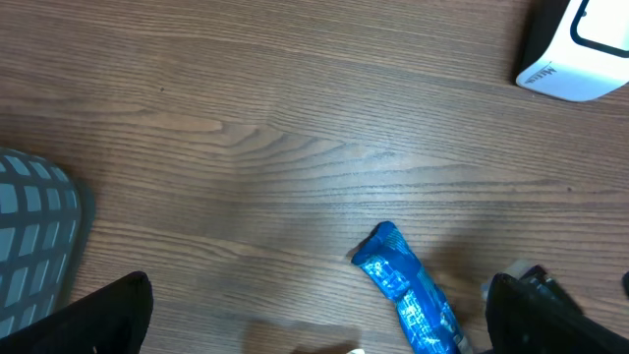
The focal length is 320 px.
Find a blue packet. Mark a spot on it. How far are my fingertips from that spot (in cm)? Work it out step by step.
Where the fingertips would meet: pixel (313, 291), depth ~ 9.5 cm
Blue packet: pixel (387, 260), depth ~ 31.2 cm
Ahead = object depth - fingertip depth = 31.2 - 9.5 = 21.7 cm
Right of the fingertips ~ 7.1 cm
Down from the fingertips ~ 4.6 cm
Total distance = sqrt(ahead**2 + right**2 + down**2) = sqrt(21.7**2 + 7.1**2 + 4.6**2) = 23.3 cm
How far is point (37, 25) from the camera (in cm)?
33.9
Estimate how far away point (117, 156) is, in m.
0.335
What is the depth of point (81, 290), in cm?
32.5
